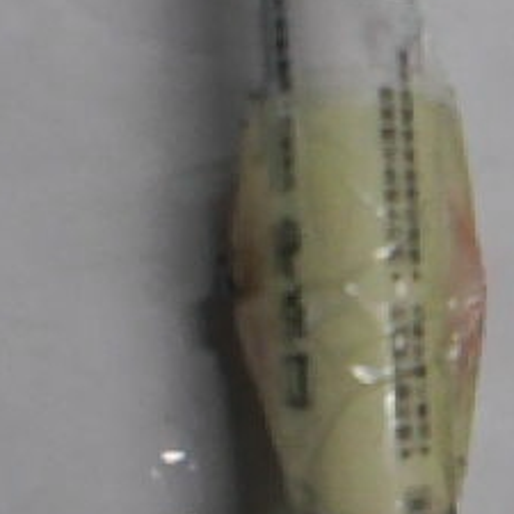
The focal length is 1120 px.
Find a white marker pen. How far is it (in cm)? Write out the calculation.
Location: (359, 270)
Edges: (245, 351), (480, 334)
Apparent size = sqrt((480 - 245)^2 + (351 - 334)^2) = 236 px
Physical size ≈ 2.3 cm
Depth = focal length * physical size / apparent size = 1120 * 2.3 / 236 = 10.9 cm
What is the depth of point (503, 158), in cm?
14.4
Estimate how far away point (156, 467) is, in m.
0.126
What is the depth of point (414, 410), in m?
0.101
